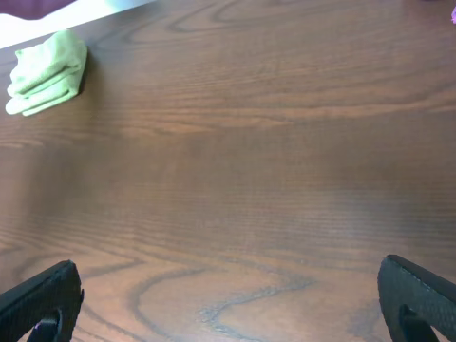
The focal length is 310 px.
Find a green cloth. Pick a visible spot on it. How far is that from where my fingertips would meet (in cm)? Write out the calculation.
Where the fingertips would meet: pixel (221, 282), depth ≈ 9.5 cm
Green cloth: pixel (48, 70), depth ≈ 57.5 cm
Forward = object depth − fingertip depth = 57.5 − 9.5 = 48.0 cm
Right of the fingertips ≈ -32.6 cm
Down from the fingertips ≈ -22.1 cm
Straight-line distance = √(forward² + right² + down²) = √(48.0² + (-32.6)² + (-22.1)²) = 62.1 cm
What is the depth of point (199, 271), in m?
0.333
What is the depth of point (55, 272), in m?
0.086
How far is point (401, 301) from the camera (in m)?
0.079
